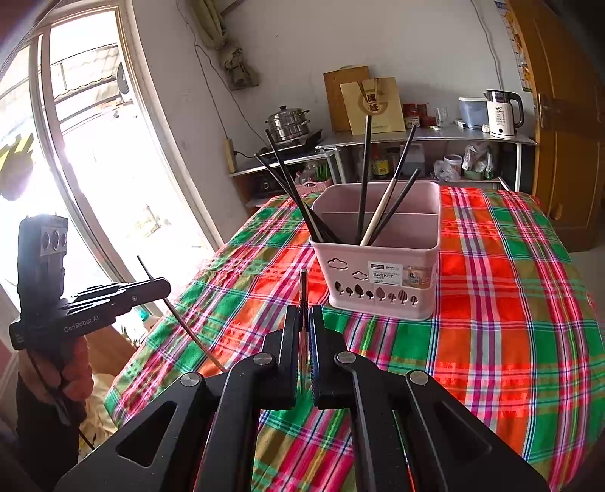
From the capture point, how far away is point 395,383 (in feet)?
0.21

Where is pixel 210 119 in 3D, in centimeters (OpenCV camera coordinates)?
(-58.8, -87.2, 124.3)

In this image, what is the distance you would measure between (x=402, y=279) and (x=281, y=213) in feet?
1.44

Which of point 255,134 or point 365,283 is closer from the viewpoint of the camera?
point 365,283

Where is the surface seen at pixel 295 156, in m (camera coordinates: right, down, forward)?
(-0.030, -0.548, 1.230)

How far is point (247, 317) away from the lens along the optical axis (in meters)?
0.35

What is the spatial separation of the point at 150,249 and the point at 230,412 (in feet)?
11.14

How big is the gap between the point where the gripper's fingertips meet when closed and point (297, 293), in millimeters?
235

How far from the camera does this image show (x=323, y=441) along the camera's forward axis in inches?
6.98

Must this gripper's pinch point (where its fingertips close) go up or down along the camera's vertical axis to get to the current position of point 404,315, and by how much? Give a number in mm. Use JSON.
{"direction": "down", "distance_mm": 41}

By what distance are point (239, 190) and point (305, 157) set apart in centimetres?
60.0

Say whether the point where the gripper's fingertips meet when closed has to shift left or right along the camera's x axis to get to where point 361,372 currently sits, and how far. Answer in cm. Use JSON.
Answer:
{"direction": "right", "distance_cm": 1.9}

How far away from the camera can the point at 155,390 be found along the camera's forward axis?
0.27 m

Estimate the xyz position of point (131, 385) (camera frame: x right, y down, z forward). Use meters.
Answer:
(-0.301, 0.232, 0.280)

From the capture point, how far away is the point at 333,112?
1.35 meters

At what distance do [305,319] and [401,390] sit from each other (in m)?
0.06

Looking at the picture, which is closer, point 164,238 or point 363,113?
point 363,113

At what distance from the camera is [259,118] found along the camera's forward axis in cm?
159.2

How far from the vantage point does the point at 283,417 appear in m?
0.21

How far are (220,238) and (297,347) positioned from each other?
1520mm

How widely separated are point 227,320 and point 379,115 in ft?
4.12

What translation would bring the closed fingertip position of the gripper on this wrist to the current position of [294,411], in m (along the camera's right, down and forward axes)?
(-0.008, 0.136, 0.084)

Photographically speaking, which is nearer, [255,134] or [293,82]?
[293,82]

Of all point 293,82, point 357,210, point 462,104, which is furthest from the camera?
point 293,82

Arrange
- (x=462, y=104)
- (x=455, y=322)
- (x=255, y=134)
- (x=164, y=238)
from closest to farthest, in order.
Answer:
(x=455, y=322), (x=462, y=104), (x=255, y=134), (x=164, y=238)

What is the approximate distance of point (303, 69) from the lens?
1248mm

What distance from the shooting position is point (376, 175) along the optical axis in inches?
56.23
